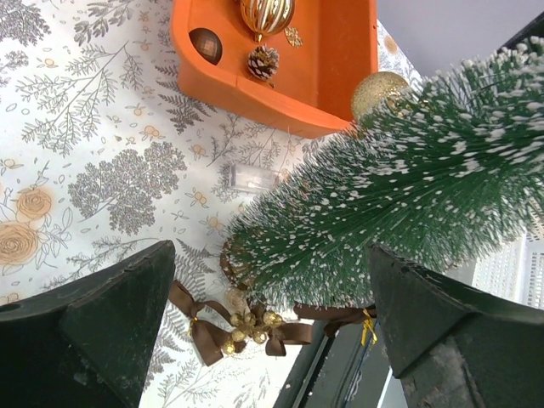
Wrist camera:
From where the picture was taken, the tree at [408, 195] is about 139 mm away.
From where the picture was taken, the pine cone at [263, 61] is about 445 mm away.
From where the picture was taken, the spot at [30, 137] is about 324 mm away.
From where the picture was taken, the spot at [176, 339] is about 358 mm away.
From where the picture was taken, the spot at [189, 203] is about 397 mm away.
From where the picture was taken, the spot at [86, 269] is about 327 mm away.
